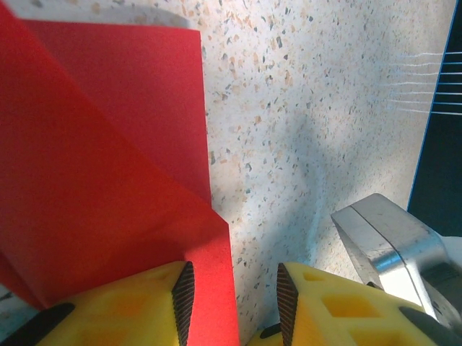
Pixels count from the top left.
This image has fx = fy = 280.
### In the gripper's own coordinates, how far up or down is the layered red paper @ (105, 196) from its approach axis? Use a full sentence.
Measured in the wrist cam image, the layered red paper's vertical distance from the end effector's aim line is 0.037 metres up.

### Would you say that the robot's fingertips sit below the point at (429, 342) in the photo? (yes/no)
No.

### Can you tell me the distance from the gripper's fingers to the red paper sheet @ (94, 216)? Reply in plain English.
Distance from the fingertips to the red paper sheet @ (94, 216): 0.049 metres.

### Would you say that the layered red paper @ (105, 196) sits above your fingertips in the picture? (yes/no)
Yes.

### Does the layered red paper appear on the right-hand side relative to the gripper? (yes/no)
no

